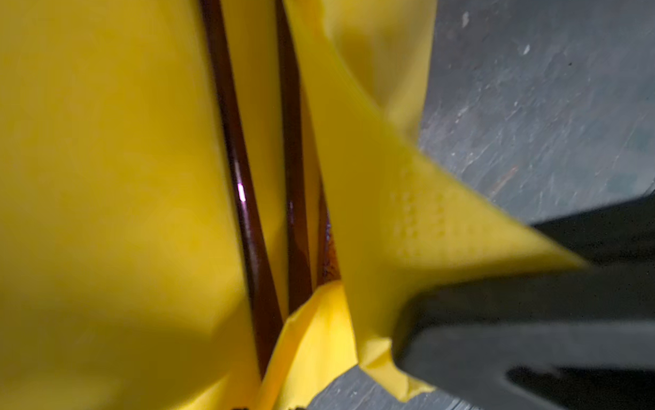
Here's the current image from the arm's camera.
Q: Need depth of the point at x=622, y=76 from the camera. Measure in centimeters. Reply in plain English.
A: That's 27.9 cm.
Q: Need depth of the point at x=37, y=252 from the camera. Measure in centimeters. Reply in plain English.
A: That's 5.8 cm.
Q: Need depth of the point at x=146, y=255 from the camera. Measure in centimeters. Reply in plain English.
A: That's 7.4 cm.
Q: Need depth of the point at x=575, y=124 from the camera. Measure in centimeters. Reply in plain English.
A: That's 24.7 cm.
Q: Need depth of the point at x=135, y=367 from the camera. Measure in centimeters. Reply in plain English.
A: That's 7.9 cm.
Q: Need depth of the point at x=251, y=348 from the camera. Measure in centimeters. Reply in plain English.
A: That's 10.5 cm.
